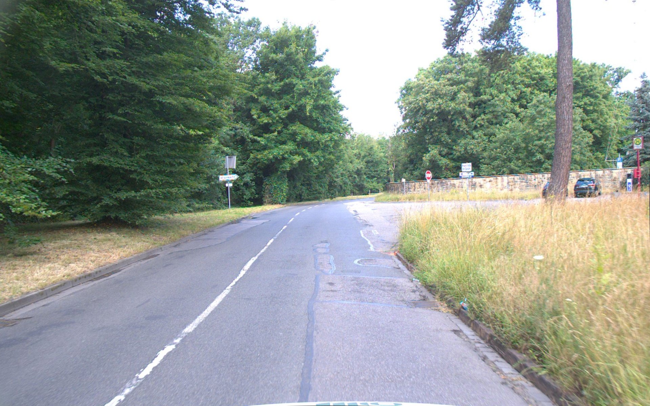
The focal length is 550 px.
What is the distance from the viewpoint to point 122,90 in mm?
19352

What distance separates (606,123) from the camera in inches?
3104

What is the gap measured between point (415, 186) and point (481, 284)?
5885 centimetres

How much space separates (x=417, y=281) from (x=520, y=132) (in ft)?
201

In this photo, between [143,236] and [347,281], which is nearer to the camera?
[347,281]

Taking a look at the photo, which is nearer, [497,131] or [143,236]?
[143,236]

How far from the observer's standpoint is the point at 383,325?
6.30 m

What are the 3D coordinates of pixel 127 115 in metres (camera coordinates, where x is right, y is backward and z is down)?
(-7.89, -21.31, -3.11)

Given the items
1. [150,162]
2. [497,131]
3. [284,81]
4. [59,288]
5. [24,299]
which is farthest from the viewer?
[497,131]

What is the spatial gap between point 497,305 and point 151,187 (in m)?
18.9

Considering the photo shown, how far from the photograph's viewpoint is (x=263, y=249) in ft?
46.0

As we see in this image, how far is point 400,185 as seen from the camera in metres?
67.7

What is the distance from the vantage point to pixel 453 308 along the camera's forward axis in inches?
297

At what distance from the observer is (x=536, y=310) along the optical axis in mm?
5105

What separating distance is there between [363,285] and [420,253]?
204 centimetres

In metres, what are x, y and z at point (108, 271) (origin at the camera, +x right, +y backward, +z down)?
(-5.00, -12.30, 1.54)

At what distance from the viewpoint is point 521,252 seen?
7.11m

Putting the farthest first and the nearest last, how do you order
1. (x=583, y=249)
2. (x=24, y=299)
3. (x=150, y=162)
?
(x=150, y=162)
(x=24, y=299)
(x=583, y=249)

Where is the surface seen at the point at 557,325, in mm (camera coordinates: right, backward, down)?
(1915, -4615, 1013)

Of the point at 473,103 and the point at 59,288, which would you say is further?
the point at 473,103

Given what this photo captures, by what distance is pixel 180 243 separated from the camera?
1772cm

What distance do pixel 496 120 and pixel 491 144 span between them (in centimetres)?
1199

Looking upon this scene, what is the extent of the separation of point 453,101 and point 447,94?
1.19 metres
